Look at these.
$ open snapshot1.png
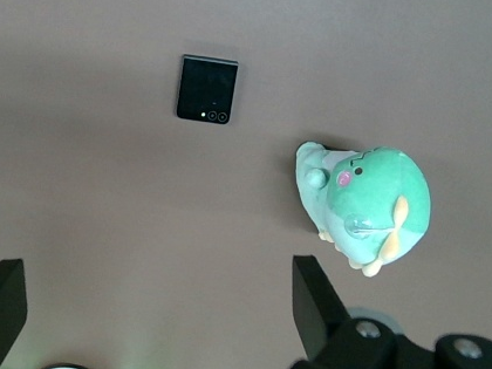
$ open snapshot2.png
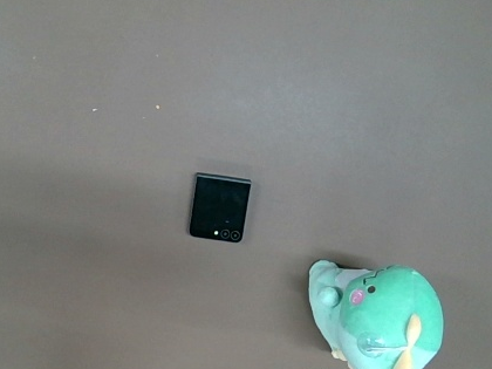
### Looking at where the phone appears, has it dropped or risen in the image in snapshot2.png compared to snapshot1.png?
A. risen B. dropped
B. dropped

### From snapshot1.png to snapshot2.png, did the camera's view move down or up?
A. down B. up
B. up

